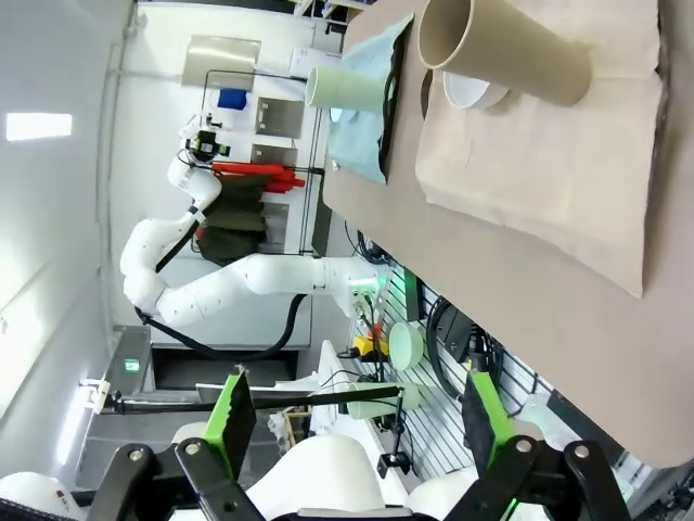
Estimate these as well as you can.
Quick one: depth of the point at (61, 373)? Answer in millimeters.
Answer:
About 2529 millimeters.
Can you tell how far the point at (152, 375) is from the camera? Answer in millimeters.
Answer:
It's roughly 4049 millimeters from the lens.
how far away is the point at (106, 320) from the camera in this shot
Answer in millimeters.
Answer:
Maybe 3827 millimeters.
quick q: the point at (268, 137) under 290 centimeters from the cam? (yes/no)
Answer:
No.
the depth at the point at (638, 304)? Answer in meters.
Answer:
Around 0.273 meters.
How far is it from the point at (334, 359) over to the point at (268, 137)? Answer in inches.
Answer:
Somewhere around 128.7 inches.
